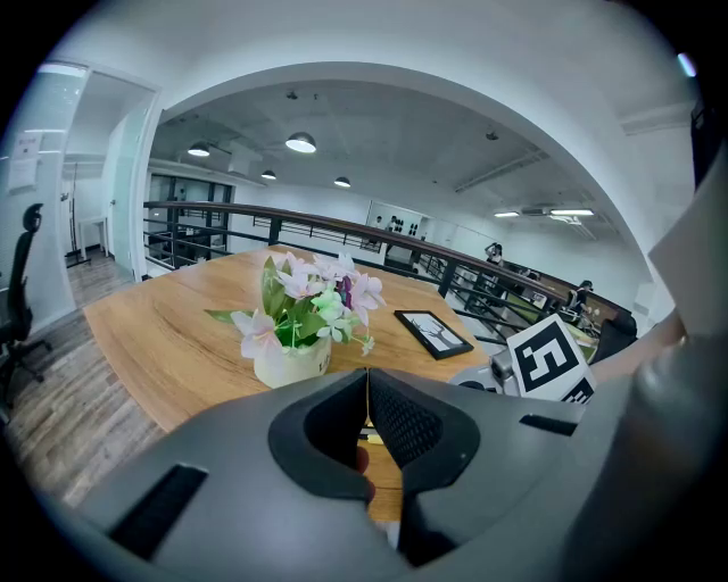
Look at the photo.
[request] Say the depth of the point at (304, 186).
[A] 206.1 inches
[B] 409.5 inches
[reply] A
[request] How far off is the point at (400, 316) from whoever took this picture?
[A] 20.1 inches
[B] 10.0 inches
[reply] A
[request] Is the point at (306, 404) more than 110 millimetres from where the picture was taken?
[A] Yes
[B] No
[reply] B
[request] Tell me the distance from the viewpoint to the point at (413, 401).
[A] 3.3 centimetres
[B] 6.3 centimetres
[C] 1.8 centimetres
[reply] B
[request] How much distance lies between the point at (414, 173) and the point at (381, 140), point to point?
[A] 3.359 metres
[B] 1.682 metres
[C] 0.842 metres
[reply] B
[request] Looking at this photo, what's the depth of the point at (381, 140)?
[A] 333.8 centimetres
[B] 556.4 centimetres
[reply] A
